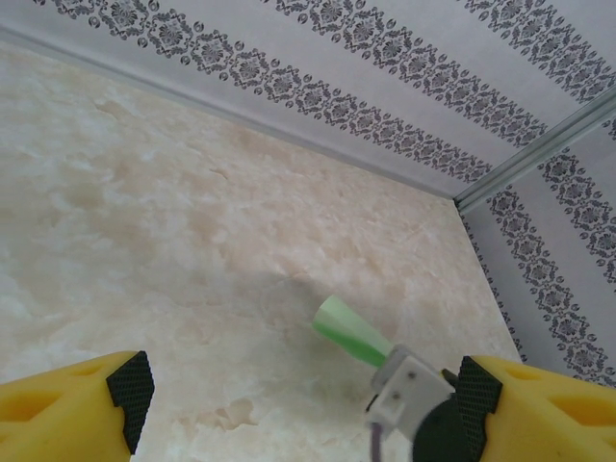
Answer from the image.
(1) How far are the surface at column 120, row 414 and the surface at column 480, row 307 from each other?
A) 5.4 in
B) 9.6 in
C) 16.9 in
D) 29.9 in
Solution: D
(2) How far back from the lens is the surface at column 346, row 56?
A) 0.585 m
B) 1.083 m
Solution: A
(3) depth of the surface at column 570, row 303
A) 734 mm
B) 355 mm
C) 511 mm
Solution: A
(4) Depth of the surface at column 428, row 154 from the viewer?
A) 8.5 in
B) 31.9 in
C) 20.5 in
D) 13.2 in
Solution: B
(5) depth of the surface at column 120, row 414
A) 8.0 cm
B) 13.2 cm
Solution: A
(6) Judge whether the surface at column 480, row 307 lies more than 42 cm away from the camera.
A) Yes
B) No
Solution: A
